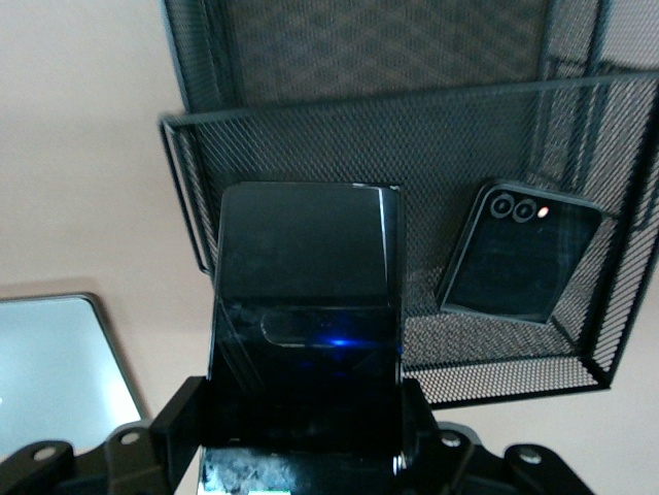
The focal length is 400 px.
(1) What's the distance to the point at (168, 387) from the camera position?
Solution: 17.7 inches.
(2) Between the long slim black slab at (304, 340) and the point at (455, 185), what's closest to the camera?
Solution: The long slim black slab at (304, 340).
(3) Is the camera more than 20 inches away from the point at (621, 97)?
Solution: Nope.
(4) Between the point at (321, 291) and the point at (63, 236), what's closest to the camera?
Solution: The point at (321, 291).
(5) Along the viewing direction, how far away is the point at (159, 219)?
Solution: 13.9 inches.
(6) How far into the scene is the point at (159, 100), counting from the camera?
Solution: 12.1 inches.
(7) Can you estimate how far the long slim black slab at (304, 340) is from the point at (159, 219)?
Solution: 10.1 inches.
